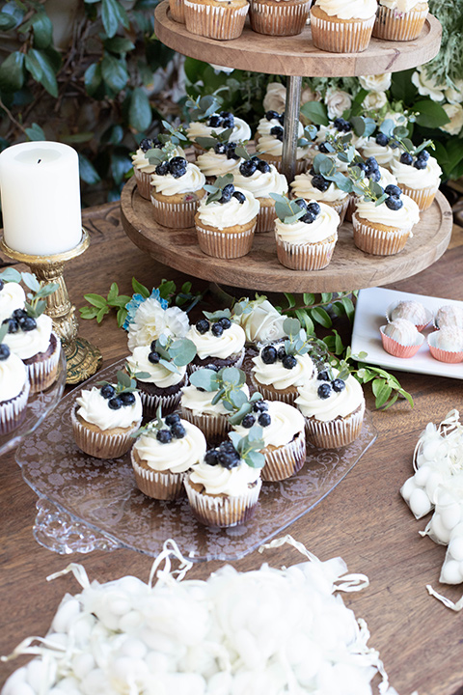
Query: Between the cupcake with blueberry @ (227, 481) and the wooden tiered dessert stand @ (262, 246), which is further from where the shot was taken?
Result: the wooden tiered dessert stand
Query: In this picture, how far from the camera is the white frosted cupcake @ (166, 456)?
Result: roughly 39.6 inches
Query: Find the depth of the spot at (161, 460).
Result: roughly 39.5 inches
Query: depth from camera for the white paper cupcake liner @ (223, 506)
Result: roughly 38.5 inches
Query: which one closer to camera, the spot at (404, 210) or the white buttercream frosting swirl @ (172, 451)?
Result: the white buttercream frosting swirl @ (172, 451)
